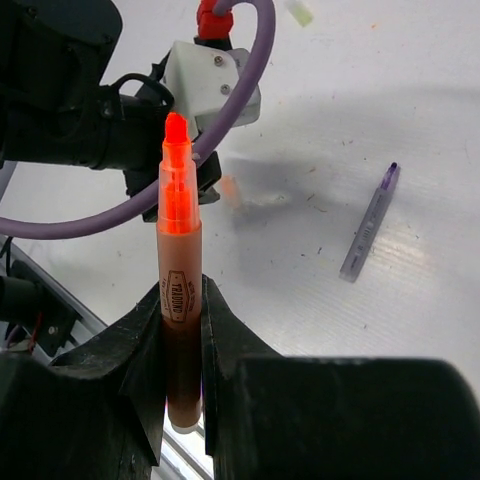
What's the orange pen at x=179, y=219's width? (Unit: mm) I'd put it at 10mm.
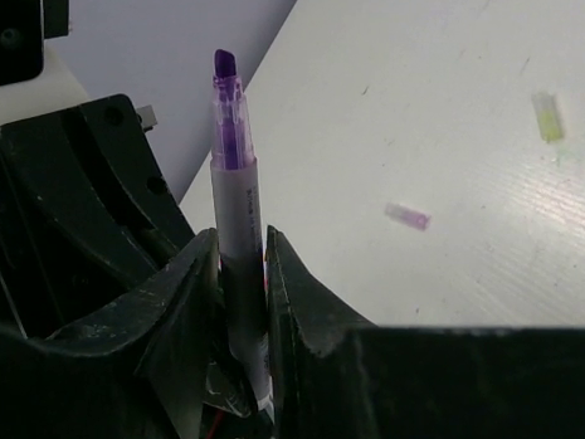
What's the purple pen at x=235, y=176's width? (Unit: mm) I'd put it at 12mm.
